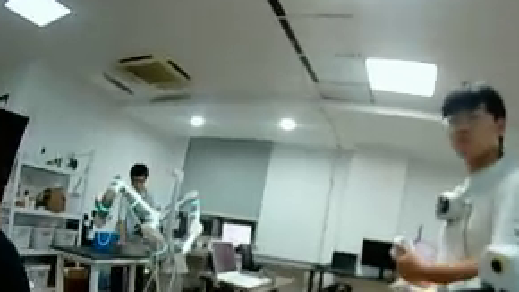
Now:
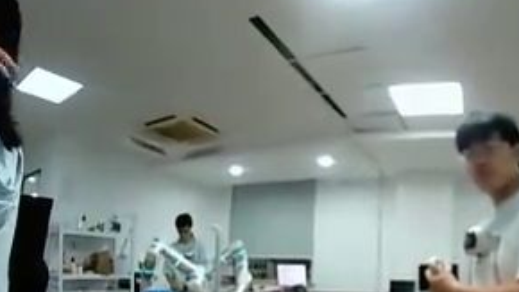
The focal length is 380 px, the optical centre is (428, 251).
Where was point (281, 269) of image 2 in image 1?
[227, 228]
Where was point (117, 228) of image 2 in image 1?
[73, 165]
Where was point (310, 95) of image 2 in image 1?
[289, 55]
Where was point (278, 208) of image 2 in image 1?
[231, 167]
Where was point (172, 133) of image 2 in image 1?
[144, 74]
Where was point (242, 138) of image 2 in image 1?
[211, 89]
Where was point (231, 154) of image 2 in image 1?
[196, 104]
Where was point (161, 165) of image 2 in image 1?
[127, 106]
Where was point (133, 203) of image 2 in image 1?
[92, 142]
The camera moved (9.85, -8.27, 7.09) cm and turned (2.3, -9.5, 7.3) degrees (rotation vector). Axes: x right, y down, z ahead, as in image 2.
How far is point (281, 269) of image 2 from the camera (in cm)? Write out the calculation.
Same point in image 1: (227, 228)
Lens distortion: too large to triangulate
Depth by eye ~ 527.6 cm
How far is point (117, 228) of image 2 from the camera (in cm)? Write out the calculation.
Same point in image 1: (73, 165)
Lens distortion: too large to triangulate
Depth by eye ~ 348.2 cm
